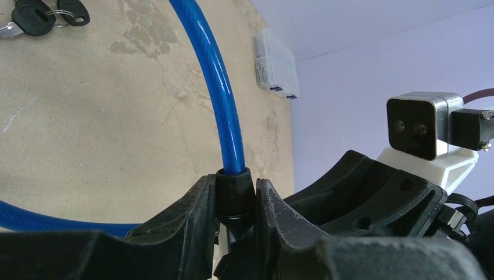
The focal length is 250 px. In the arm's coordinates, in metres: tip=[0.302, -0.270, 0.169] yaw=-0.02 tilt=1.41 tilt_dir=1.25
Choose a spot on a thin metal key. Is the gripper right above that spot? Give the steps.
Thin metal key: at (31, 23)
Where the gripper would land: (83, 201)
Offset right in the image: about -0.080 m
Offset up in the image: about 0.124 m
Image right, in the arm's axes = (cos(yaw), sin(yaw)) = (cos(-0.02), sin(-0.02)) = (1.000, -0.020)
Image up, in the arm's axes = (-sin(yaw), cos(yaw)) = (0.020, 1.000)
Move = offset right * image right + offset up * image up = -0.080 * (1.000, -0.020) + 0.124 * (0.020, 1.000) = (-0.078, 0.126) m
New position = tip + move = (0.302, -0.270) + (-0.078, 0.126) = (0.224, -0.144) m
Distance to move = sqrt((-0.078)^2 + 0.126^2) = 0.148 m
Lined up (within 0.02 m)? 0.148 >= 0.02, so no
